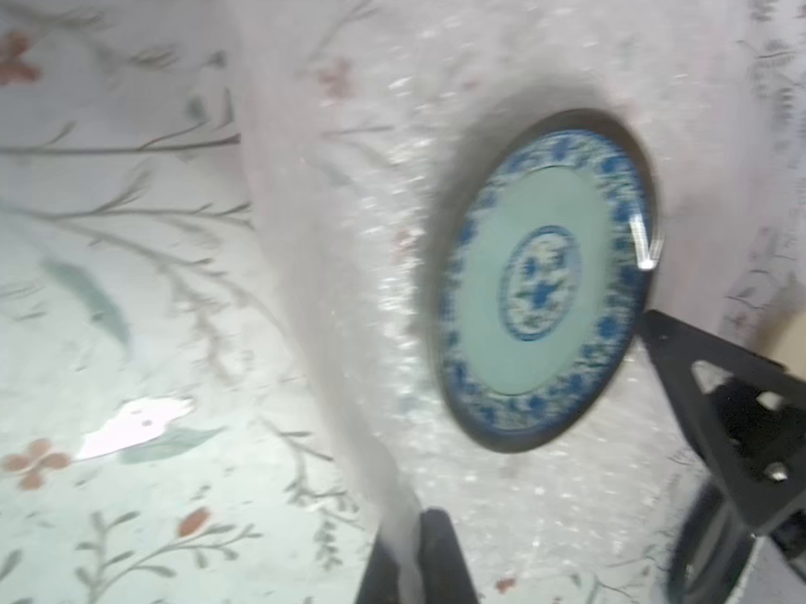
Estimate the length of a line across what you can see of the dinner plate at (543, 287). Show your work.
Actual size ≈ 14.8 cm
Opposite edges: (521, 450), (565, 112)
Size in the image = √((565 - 521)² + (450 - 112)²) = 341 px
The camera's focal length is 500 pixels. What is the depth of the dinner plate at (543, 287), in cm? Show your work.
Distance = focal length · actual size / size in the image = 500 · 14.8 / 341 = 21.7 cm
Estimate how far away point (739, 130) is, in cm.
30.7
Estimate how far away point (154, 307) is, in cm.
14.8
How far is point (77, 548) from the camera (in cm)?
15.1
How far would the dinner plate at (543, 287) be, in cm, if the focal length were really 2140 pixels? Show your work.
Distance = focal length · actual size / size in the image = 2140 · 14.8 / 341 = 92.9 cm
